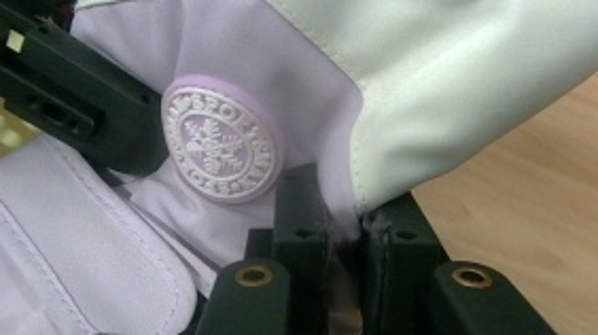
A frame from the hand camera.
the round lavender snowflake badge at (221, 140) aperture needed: 3 centimetres
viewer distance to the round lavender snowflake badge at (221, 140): 9 centimetres
